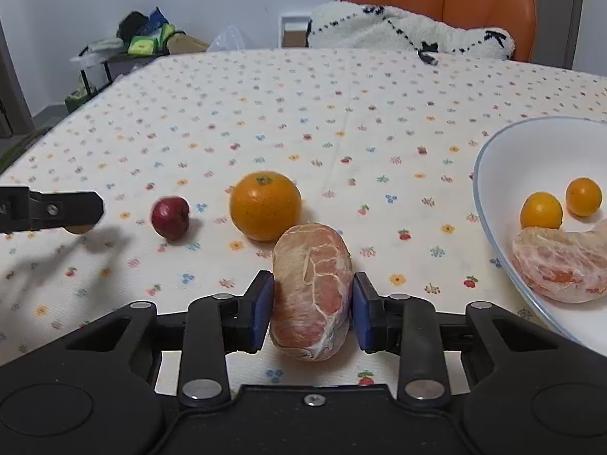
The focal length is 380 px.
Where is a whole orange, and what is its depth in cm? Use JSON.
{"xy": [265, 202], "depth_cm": 19.1}
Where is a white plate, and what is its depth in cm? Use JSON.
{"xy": [542, 147], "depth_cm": 21.6}
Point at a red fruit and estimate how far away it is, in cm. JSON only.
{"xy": [169, 214], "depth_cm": 20.3}
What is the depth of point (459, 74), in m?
0.394
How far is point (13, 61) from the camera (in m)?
1.885
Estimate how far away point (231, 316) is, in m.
0.096
